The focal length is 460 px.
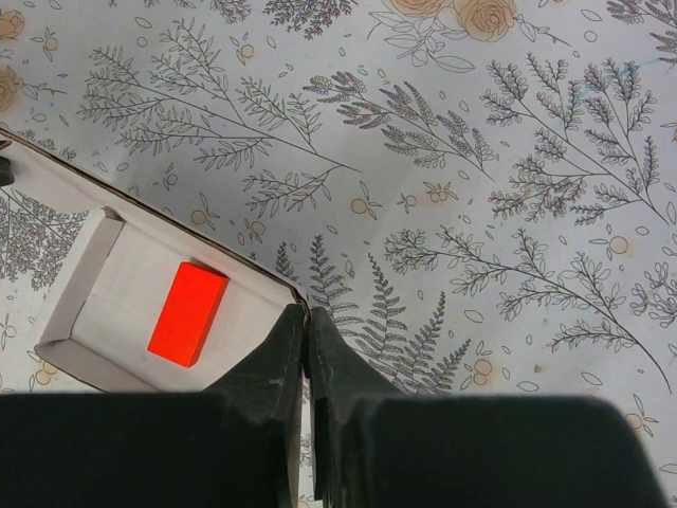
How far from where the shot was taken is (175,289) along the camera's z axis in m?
0.23

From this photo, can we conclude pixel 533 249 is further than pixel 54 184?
Yes

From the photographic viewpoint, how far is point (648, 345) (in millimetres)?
241

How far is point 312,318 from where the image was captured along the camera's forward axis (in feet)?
0.41

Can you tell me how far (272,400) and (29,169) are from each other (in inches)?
5.85

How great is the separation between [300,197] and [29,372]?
0.605ft

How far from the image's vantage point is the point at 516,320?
0.24 meters

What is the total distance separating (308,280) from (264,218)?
0.04 meters

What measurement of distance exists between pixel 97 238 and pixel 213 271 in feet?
0.21

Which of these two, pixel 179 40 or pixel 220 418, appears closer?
pixel 220 418

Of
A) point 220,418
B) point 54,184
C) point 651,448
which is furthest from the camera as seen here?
point 651,448

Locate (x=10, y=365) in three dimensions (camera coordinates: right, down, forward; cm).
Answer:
(-18.9, 6.4, 24.8)

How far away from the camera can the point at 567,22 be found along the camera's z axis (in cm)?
25.0

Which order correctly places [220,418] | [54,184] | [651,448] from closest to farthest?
[220,418]
[54,184]
[651,448]

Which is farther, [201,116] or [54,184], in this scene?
[201,116]

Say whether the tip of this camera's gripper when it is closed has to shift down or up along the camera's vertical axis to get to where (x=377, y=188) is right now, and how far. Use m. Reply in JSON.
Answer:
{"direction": "up", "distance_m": 0.055}

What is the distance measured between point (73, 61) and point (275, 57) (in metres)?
0.12

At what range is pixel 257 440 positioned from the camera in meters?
0.04

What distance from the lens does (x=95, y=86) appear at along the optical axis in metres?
0.26

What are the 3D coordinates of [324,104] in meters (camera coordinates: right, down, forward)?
(-0.008, -0.082, 0.251)

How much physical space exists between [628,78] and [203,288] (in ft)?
0.81

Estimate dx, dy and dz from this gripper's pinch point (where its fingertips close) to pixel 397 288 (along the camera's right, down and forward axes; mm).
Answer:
(41, -2, 97)

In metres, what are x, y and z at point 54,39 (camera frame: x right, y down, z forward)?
(-0.166, -0.126, 0.257)

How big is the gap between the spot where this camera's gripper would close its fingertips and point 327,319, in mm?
23

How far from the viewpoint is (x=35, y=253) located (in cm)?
25.1

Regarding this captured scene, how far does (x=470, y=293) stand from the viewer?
0.24 meters

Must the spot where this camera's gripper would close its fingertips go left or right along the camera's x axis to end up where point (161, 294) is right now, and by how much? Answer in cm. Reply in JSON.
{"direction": "left", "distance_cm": 8.8}
